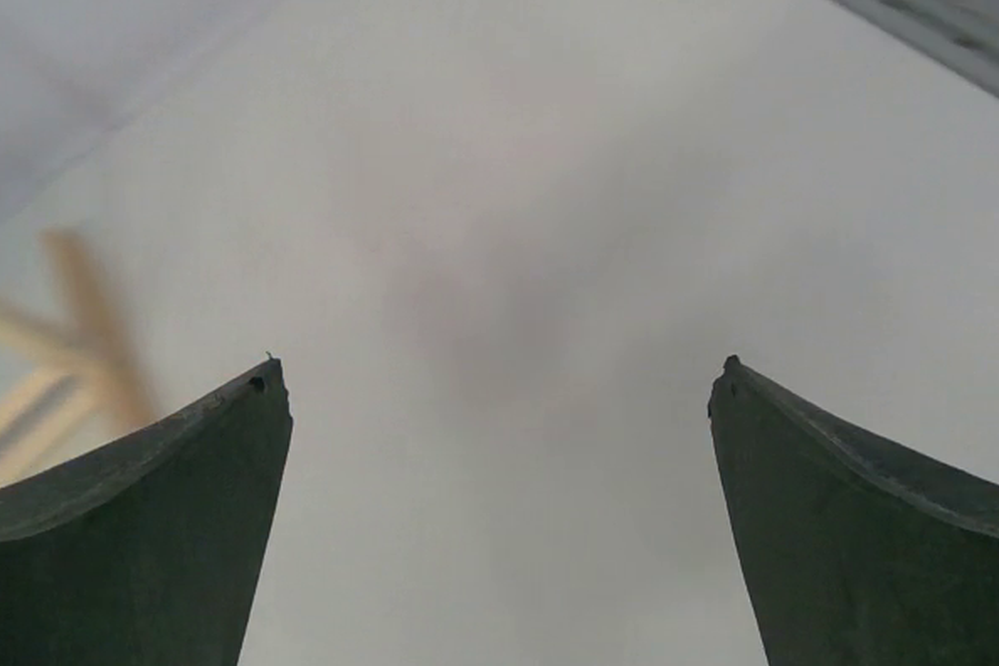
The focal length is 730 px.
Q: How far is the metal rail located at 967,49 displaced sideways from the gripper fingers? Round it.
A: 19 cm right
